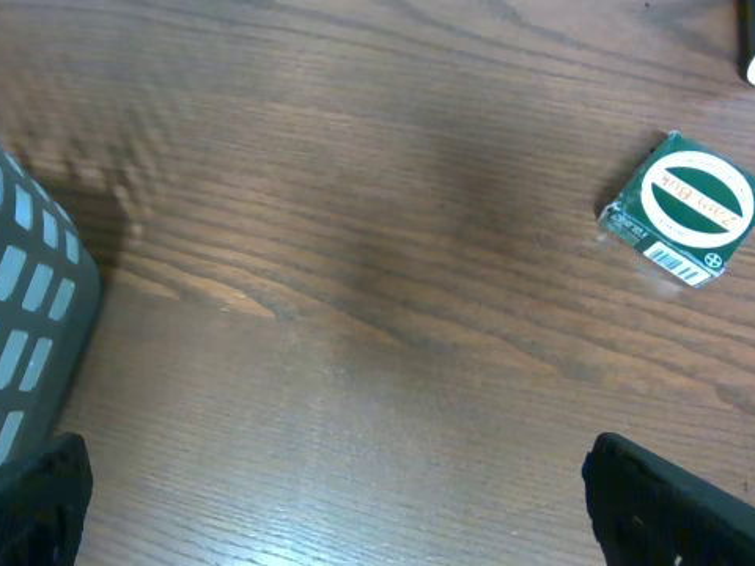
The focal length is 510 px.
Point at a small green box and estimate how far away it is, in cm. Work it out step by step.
Location: (692, 203)
Edges: (636, 173), (740, 242)
Size in pixels = sqrt((740 - 636)^2 + (242 - 173)^2) = 125 px
True size ≈ 6.3 cm
Distance from the camera = focal length * true size / size in pixels = 510 * 6.3 / 125 = 25.7 cm
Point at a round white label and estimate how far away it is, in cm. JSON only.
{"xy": [692, 159], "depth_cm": 28.1}
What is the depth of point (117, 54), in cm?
37.1
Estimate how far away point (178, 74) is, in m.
0.360
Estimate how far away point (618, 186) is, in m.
0.307
